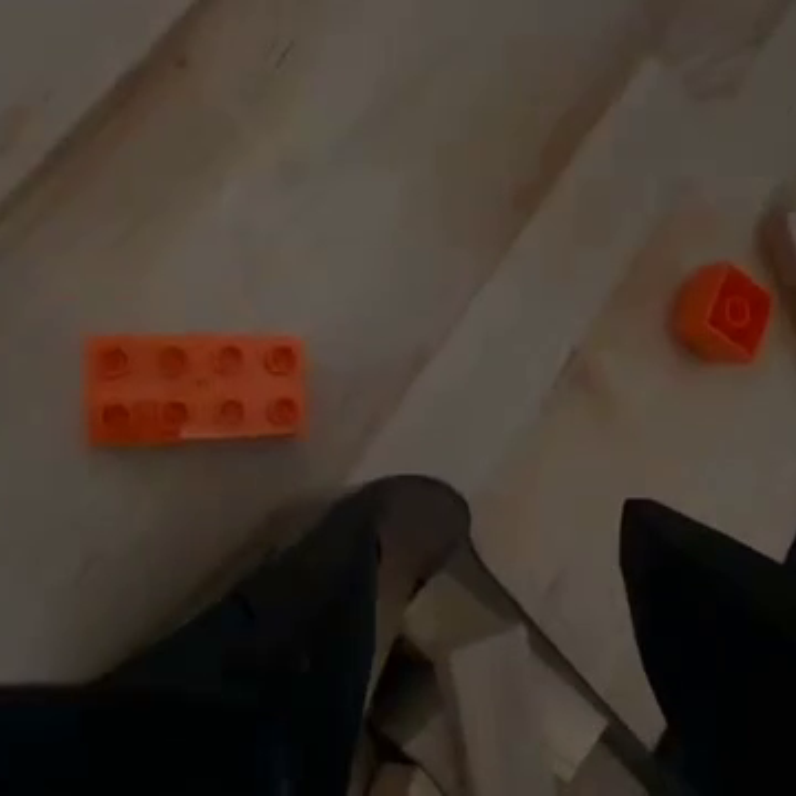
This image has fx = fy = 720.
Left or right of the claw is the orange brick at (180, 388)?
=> left
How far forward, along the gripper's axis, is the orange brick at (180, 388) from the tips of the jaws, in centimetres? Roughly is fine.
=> 11
